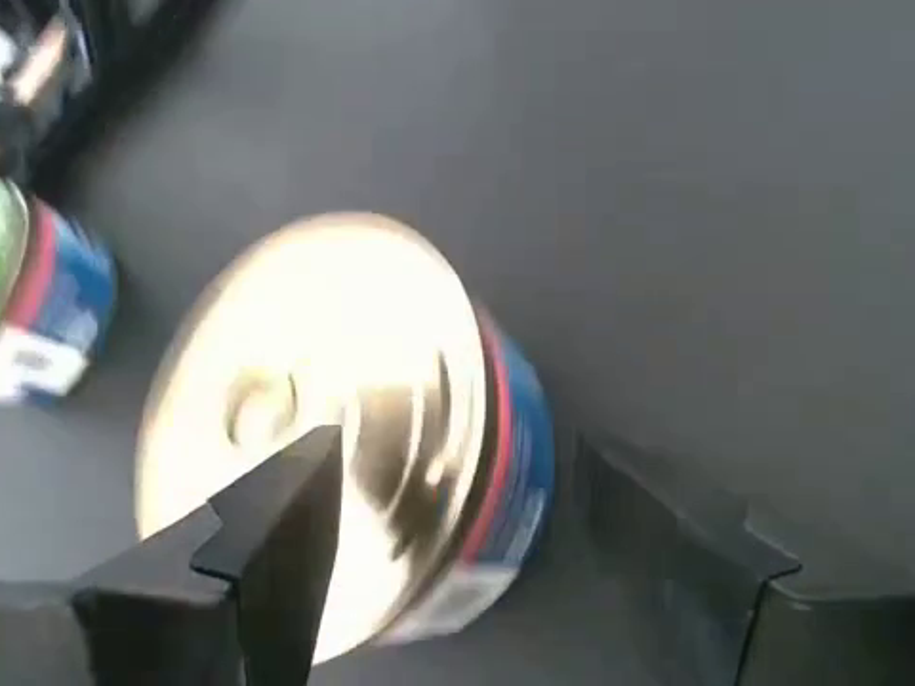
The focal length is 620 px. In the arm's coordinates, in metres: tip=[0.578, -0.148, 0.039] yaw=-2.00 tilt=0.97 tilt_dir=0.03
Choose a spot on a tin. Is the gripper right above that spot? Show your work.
Tin: pixel (27, 368)
Where the gripper would land: (464, 456)
Offset right in the picture ≈ -0.190 m
Offset up in the picture ≈ 0.070 m
Picture right, in the arm's axes = (cos(yaw), sin(yaw)) = (cos(-2.00), sin(-2.00)) = (-0.416, -0.909)
Picture up, in the arm's axes = (-sin(yaw), cos(yaw)) = (0.909, -0.416)
Move = offset right × picture right + offset up × picture up = -0.190 × (-0.416, -0.909) + 0.070 × (0.909, -0.416) = (0.143, 0.144) m
Target = tip + move = (0.578, -0.148) + (0.143, 0.144) = (0.721, -0.004) m
Distance to move = √(0.143² + 0.144²) = 0.203 m
Lined up (within 0.02 m)? 0.203 ≥ 0.02, so no
